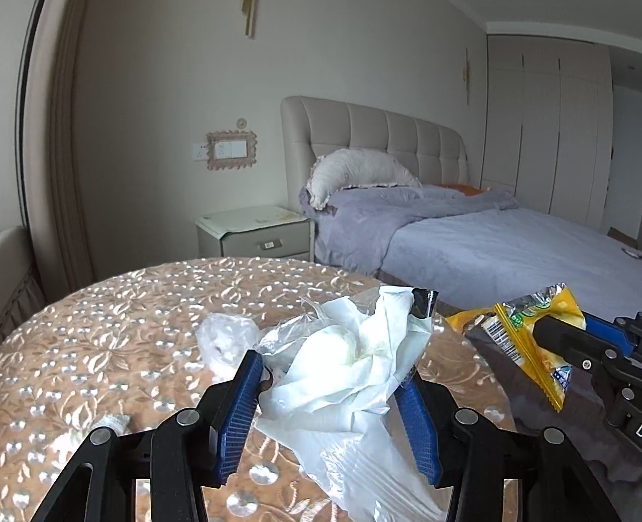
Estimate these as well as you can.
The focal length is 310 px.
Q: Which has the lower depth value, the point at (358,162) or the point at (123,459)?
(a) the point at (358,162)
(b) the point at (123,459)
A: b
Q: Between the point at (456,72) and the point at (313,85), which is nearer the lens?
(a) the point at (456,72)
(b) the point at (313,85)
A: b
Q: Can you tell how far the point at (115,201) is from the camera?
(a) 1.80 m
(b) 1.20 m
(c) 4.02 m
(d) 2.69 m
A: b
Q: How far is the point at (121,416) from where the picture was taken?
(a) 0.52 m
(b) 0.25 m
(c) 1.10 m
(d) 0.12 m
A: b
Q: How far apart are the point at (115,201) and the point at (123,459) in real space, point to point?
(a) 2.62 m
(b) 1.50 m
(c) 0.86 m
A: b
